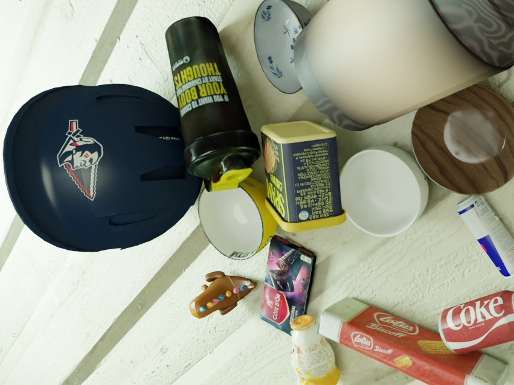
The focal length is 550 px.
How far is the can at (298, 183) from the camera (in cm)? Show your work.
Opposite edges: (295, 121), (308, 230)
Physical span across the line of sight: about 13.1 cm
Span in the image = sqrt((308 - 295)^2 + (230 - 121)^2) = 110 px
Depth = focal length * physical span / span in the image = 550 * 13.1 / 110 = 65.5 cm
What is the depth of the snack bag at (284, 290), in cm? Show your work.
Opposite edges: (294, 243), (279, 329)
Physical span across the line of sight: about 12.8 cm
Span in the image = sqrt((294 - 279)^2 + (329 - 243)^2) = 87 px
Depth = focal length * physical span / span in the image = 550 * 12.8 / 87 = 80.9 cm
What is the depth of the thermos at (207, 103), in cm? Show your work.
Opposite edges: (173, 23), (228, 171)
Physical span across the line of sight: about 20.3 cm
Span in the image = sqrt((228 - 173)^2 + (171 - 23)^2) = 158 px
Depth = focal length * physical span / span in the image = 550 * 20.3 / 158 = 70.7 cm
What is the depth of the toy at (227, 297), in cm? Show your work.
Opposite edges: (189, 309), (256, 283)
Physical span across the line of sight: about 10.9 cm
Span in the image = sqrt((256 - 189)^2 + (309 - 283)^2) = 72 px
Depth = focal length * physical span / span in the image = 550 * 10.9 / 72 = 83.3 cm
